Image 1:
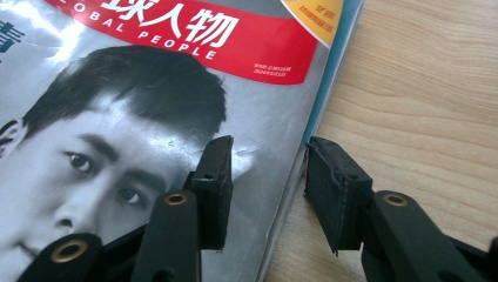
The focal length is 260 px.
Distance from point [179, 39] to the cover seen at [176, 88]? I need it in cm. 3.6
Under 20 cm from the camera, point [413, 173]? Yes.
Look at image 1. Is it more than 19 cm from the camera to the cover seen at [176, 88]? No.
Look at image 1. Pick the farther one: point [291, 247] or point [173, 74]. point [173, 74]
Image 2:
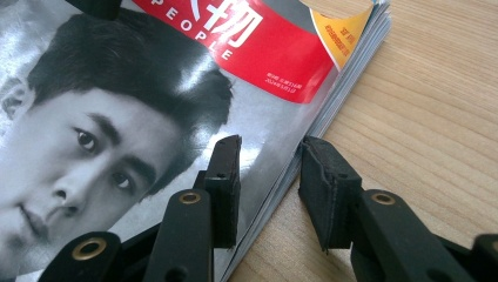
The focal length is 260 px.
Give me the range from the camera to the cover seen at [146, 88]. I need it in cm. 13.2
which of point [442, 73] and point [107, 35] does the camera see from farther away point [107, 35]
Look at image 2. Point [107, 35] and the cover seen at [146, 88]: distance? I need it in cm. 6.1
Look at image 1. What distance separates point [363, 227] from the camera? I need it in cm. 7.0
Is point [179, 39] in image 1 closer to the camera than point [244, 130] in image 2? No.
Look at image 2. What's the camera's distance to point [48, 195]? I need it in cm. 10.1
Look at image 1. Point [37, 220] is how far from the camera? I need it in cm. 11.0
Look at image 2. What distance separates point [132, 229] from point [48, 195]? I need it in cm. 4.1
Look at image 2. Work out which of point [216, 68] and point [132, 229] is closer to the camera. point [132, 229]
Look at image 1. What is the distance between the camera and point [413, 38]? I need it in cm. 14.0
